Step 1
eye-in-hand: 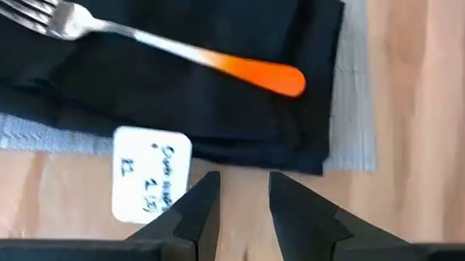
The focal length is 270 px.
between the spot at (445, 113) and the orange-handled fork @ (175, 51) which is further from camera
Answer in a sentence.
When the spot at (445, 113) and the orange-handled fork @ (175, 51) are compared by camera distance, the farther is the spot at (445, 113).
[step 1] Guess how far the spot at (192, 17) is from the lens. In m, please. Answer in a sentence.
In camera coordinates, the spot at (192, 17) has a depth of 0.155 metres.
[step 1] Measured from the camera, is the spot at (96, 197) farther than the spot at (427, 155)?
No
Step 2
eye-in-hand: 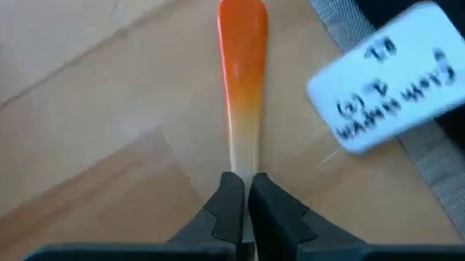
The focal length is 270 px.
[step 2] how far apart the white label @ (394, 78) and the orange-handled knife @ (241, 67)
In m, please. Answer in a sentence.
The actual distance between the white label @ (394, 78) and the orange-handled knife @ (241, 67) is close to 0.057 metres.
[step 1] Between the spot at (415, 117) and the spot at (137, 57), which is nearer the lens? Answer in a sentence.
Between the spot at (137, 57) and the spot at (415, 117), the lens is nearest to the spot at (137, 57).
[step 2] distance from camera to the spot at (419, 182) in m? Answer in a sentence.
The distance from the camera to the spot at (419, 182) is 0.112 metres.
